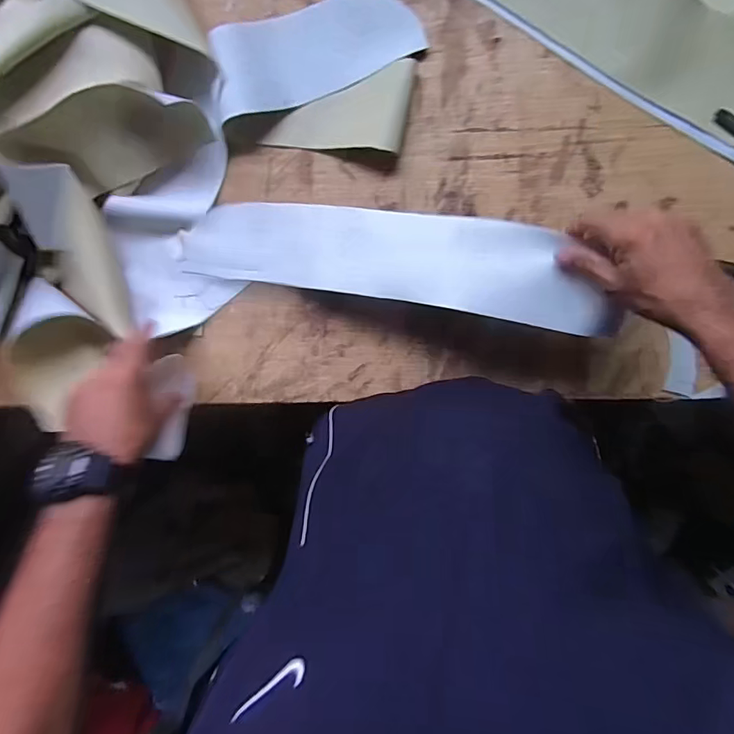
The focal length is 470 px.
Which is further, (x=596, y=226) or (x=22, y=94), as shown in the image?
(x=22, y=94)

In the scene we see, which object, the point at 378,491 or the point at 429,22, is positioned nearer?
the point at 378,491

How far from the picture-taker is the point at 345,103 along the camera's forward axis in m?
0.517

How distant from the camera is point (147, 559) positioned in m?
1.309

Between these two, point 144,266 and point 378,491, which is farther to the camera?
point 144,266

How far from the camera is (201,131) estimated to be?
532 mm

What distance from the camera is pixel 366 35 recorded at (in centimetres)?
49.9

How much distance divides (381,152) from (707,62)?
36.2 centimetres

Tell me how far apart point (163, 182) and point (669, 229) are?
53.9 cm

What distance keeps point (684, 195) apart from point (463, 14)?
1.039 feet

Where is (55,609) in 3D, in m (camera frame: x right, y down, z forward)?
(-0.233, 0.178, 0.377)

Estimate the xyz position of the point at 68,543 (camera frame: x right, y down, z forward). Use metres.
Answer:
(-0.234, 0.135, 0.388)

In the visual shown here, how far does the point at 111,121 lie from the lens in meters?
0.484

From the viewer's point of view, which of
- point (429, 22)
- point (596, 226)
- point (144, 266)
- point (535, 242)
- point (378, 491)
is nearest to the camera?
point (378, 491)

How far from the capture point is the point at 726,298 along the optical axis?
34.9 centimetres

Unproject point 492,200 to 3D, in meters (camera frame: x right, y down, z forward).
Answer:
(0.144, -0.194, 0.526)

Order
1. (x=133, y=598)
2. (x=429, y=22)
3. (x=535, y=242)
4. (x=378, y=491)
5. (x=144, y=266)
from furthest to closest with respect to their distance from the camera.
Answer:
(x=133, y=598), (x=144, y=266), (x=429, y=22), (x=535, y=242), (x=378, y=491)

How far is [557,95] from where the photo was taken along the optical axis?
49.6 centimetres

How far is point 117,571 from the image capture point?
1.266 m

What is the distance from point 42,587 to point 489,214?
534mm

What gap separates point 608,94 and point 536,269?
0.226 m

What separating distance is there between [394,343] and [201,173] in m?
0.311

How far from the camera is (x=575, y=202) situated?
1.702ft
